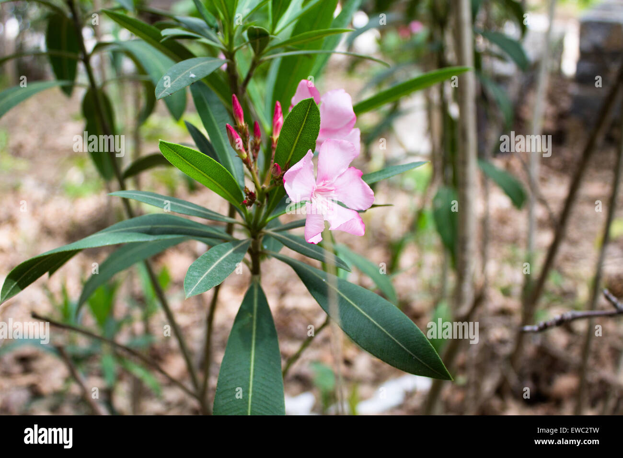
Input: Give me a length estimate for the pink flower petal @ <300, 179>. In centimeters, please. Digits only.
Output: 2.8
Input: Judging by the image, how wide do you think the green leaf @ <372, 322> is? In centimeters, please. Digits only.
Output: 2.9
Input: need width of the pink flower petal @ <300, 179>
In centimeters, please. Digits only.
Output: 1.7
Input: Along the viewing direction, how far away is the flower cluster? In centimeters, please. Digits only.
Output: 32.9
